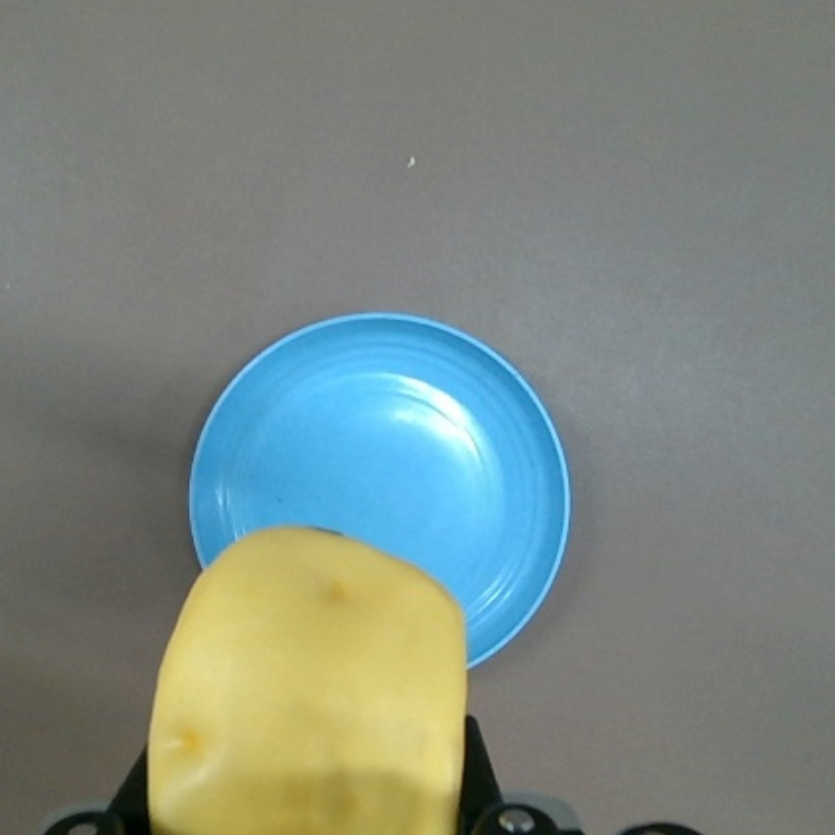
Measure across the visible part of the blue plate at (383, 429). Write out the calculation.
Real span: about 18.5 cm
Edges: (217, 403), (565, 537)
Span in the image = sqrt((565 - 217)^2 + (537 - 403)^2) = 373 px
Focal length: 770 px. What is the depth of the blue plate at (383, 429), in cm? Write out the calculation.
Distance from the camera = focal length * real span / span in the image = 770 * 18.5 / 373 = 38.2 cm
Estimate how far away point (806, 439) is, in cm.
38.1
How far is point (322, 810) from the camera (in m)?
0.118
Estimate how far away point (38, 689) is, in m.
0.419
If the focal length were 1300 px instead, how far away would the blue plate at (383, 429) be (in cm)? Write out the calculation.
Distance from the camera = focal length * real span / span in the image = 1300 * 18.5 / 373 = 64.5 cm
